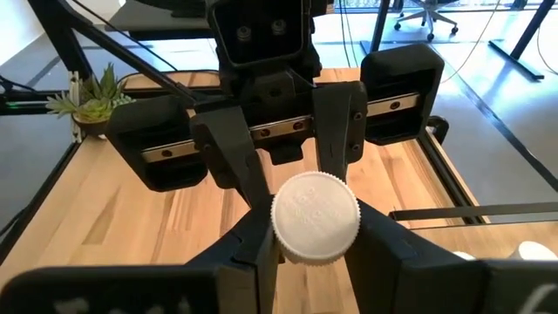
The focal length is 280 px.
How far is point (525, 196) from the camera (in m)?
1.566
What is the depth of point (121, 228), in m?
0.456
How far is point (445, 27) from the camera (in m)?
3.189
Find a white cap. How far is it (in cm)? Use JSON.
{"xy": [315, 216], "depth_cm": 8.3}
